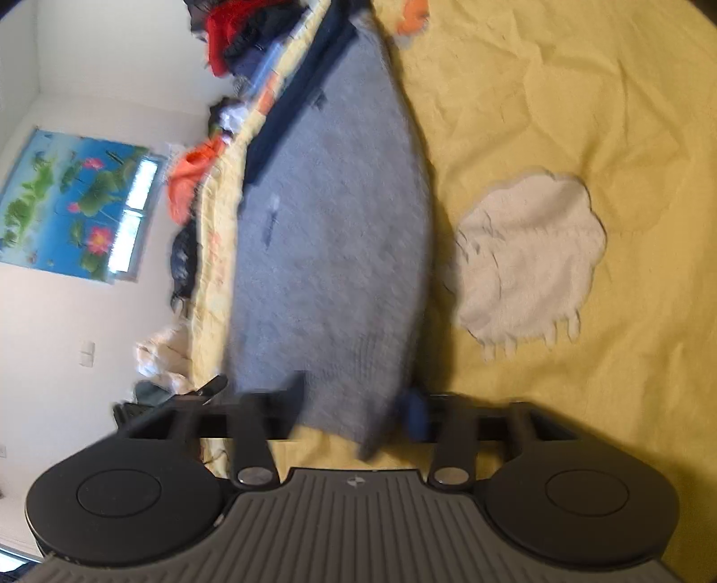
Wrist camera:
Q1. From this vantage point, how far off is the spot at pixel 226,143? Tell me briefly.
A1. Estimated at 101.1 centimeters.

Q2. farther from camera: the spot at pixel 404,237 than the spot at pixel 595,381?
A2. yes

Q3. what is distance of the spot at pixel 144,212 to the camera
Tell me briefly.
A3. Looks like 219.1 centimeters.

